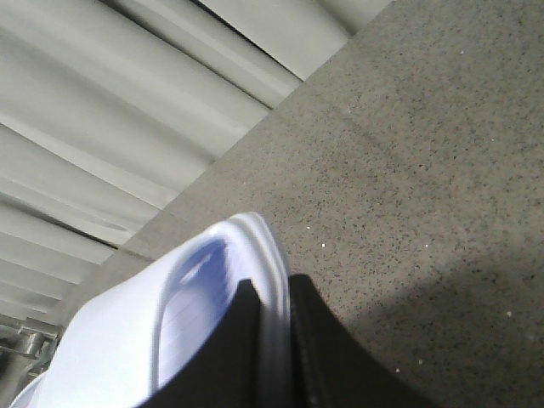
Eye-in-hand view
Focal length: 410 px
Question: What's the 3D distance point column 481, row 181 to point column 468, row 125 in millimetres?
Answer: About 58 millimetres

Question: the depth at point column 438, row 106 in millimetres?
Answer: About 380 millimetres

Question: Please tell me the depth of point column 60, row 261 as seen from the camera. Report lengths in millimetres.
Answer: About 1082 millimetres

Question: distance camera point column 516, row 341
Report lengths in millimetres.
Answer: About 242 millimetres

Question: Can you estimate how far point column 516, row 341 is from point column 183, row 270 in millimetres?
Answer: About 201 millimetres

